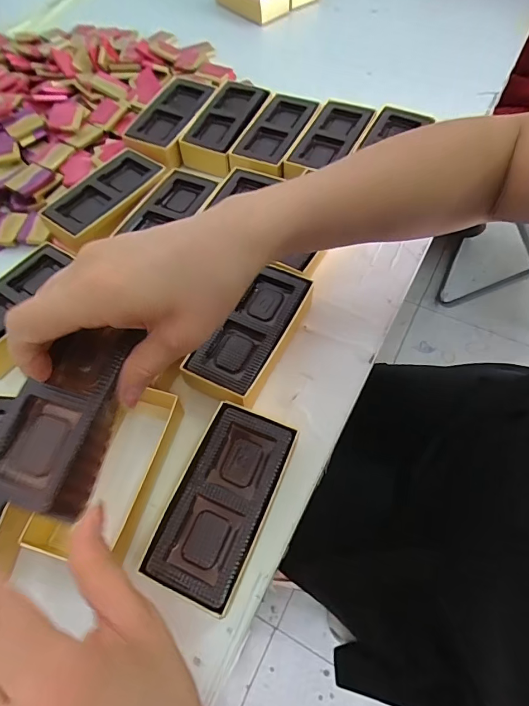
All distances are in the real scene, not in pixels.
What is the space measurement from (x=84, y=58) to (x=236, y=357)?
1.478 ft

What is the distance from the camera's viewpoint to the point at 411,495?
42.8cm

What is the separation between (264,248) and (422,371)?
1.336ft

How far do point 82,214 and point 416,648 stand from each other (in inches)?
19.97

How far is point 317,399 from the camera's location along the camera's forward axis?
1.029 ft

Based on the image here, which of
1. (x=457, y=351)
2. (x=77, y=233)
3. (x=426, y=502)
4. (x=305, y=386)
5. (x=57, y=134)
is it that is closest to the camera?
(x=305, y=386)

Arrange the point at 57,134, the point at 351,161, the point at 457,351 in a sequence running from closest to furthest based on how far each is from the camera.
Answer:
1. the point at 351,161
2. the point at 57,134
3. the point at 457,351

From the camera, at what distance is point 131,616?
178 millimetres

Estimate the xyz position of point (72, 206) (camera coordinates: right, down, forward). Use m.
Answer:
(-0.179, -0.137, 0.386)

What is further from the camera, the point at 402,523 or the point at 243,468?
the point at 402,523

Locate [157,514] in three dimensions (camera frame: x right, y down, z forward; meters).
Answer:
(-0.072, 0.109, 0.280)

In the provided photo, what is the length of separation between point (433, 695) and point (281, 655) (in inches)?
22.01

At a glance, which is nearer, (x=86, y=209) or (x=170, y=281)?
(x=170, y=281)

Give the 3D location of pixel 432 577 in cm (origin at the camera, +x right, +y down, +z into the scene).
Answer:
(15.6, 20.8, 38.3)

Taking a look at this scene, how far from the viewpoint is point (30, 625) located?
5.44 inches

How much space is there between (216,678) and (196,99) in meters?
0.525

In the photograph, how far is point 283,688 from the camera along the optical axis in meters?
0.799

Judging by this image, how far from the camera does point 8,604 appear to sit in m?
0.138

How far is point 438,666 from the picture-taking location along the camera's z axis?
0.365 metres

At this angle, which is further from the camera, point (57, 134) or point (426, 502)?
point (57, 134)

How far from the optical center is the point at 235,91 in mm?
464

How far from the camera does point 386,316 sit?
351mm

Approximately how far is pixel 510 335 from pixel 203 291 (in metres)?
1.196
